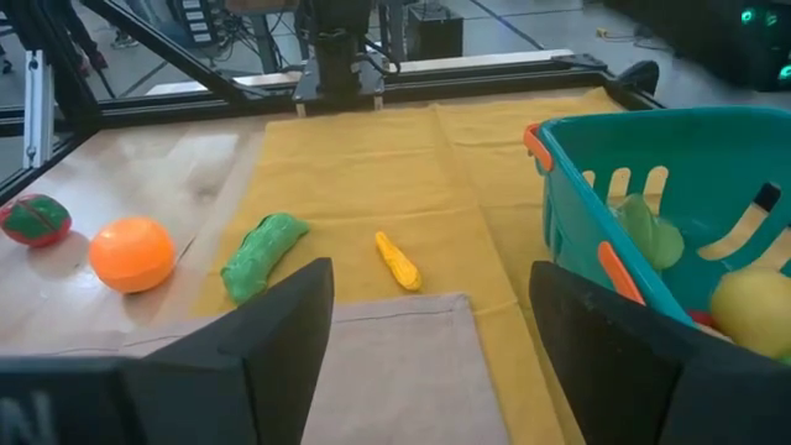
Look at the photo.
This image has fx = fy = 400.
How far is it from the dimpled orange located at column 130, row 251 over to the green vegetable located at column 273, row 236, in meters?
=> About 0.098 meters.
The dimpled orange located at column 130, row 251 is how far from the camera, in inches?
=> Somewhere near 11.0 inches.
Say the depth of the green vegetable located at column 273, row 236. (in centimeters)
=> The depth is 30.6 centimeters.
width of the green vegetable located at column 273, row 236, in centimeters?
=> It measures about 2.8 centimeters.
